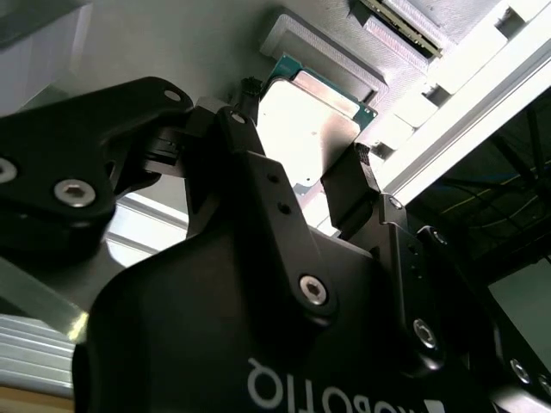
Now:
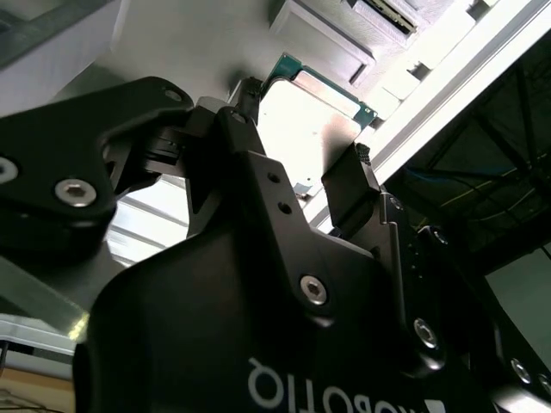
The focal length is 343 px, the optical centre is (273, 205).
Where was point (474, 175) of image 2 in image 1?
[478, 184]
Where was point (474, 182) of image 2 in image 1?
[476, 190]
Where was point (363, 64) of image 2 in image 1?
[373, 91]
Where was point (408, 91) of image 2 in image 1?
[424, 118]
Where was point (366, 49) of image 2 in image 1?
[376, 72]
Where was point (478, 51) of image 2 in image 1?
[508, 73]
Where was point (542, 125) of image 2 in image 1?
[547, 131]
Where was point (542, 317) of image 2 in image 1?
[547, 330]
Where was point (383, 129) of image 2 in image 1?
[393, 159]
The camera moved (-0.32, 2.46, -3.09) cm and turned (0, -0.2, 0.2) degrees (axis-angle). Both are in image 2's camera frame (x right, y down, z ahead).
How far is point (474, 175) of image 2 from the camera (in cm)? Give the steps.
Same point in image 1: (478, 184)
Lens distortion: small
Corrected for the turn = (478, 184) rotated by (0, 0.2, -0.2) degrees = (480, 183)
Shift in y = 183 - 175 = 8 px, too small to triangulate
Estimated depth: about 99.9 cm
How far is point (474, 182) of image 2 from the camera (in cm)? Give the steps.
Same point in image 1: (476, 190)
Lens distortion: small
Corrected for the turn = (476, 190) rotated by (0, 0.2, -0.2) degrees = (478, 189)
Shift in y = 189 - 182 = 7 px, too small to triangulate
Estimated depth: about 129.6 cm
